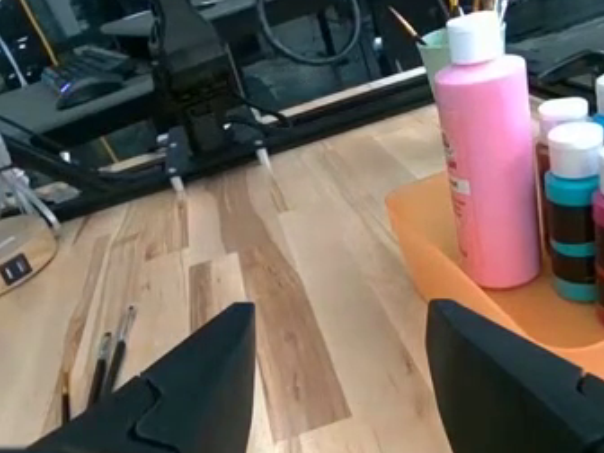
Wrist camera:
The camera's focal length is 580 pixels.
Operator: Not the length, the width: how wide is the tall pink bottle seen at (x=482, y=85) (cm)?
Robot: approx. 4.5 centimeters
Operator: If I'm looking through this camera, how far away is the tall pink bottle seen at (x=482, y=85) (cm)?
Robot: approx. 30.6 centimeters
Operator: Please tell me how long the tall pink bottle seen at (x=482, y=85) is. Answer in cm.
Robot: approx. 16.4 centimeters
